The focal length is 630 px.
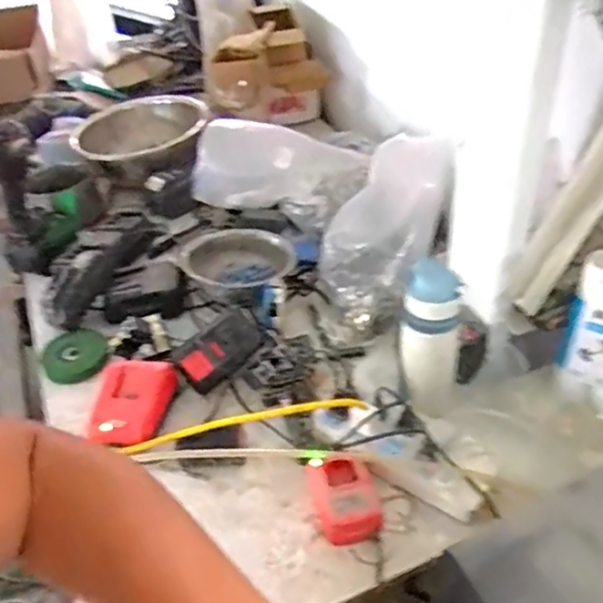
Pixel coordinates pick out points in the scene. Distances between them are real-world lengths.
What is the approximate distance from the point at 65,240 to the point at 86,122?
1.395 feet

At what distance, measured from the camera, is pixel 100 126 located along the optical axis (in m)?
1.46

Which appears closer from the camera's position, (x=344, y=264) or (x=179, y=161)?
(x=344, y=264)

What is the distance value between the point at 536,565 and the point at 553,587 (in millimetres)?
18

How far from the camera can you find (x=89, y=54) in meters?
2.08

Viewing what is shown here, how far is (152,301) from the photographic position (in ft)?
3.29

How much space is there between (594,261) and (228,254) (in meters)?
0.58

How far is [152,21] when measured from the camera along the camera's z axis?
212.4 centimetres

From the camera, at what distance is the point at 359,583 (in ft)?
2.21

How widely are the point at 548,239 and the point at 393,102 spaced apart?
0.86 meters

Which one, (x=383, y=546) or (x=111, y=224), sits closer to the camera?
(x=383, y=546)

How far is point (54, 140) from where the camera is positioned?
1.43m

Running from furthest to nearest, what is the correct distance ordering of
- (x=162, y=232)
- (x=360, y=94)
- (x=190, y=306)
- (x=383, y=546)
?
(x=360, y=94)
(x=162, y=232)
(x=190, y=306)
(x=383, y=546)

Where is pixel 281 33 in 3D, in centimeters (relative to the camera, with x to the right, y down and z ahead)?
(-4.5, -62.1, 145.4)

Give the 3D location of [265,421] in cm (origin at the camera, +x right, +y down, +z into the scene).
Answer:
(-4.5, 15.1, 79.4)

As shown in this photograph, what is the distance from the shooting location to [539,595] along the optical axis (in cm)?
46.0

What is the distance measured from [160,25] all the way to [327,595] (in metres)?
1.88

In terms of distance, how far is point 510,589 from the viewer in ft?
1.53

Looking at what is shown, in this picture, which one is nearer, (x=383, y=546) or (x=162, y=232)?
(x=383, y=546)

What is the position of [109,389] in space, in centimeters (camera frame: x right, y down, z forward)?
(-26.7, 12.2, 87.3)

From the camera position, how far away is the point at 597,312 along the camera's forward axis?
0.74 meters

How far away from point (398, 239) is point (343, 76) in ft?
2.40

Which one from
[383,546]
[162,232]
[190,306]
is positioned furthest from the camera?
[162,232]
